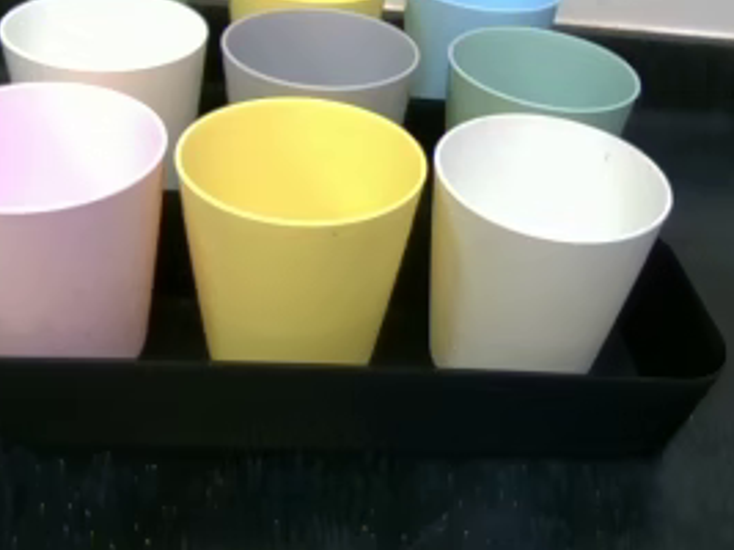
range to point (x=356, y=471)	28.9 cm
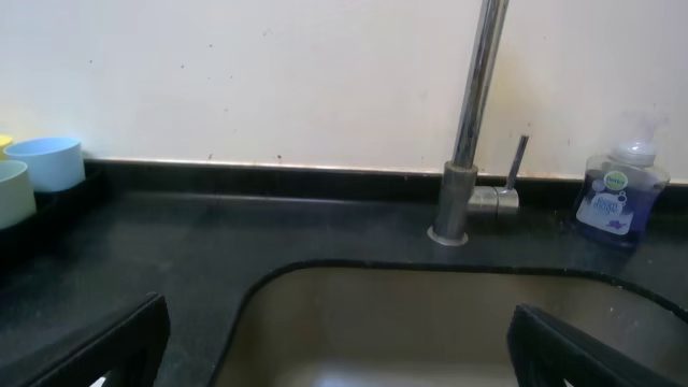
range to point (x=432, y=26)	41.9 cm
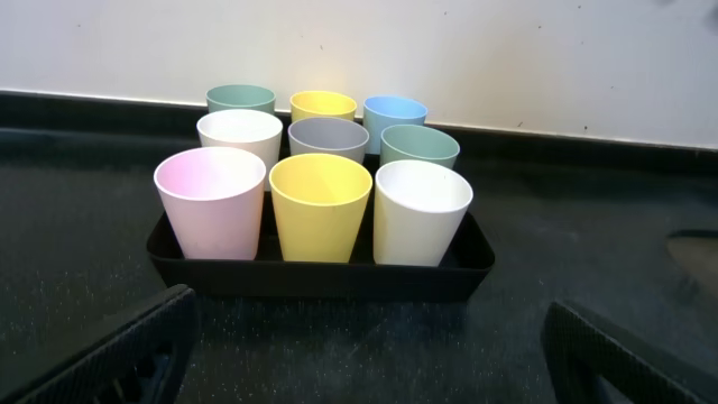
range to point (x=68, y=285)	27.3 cm
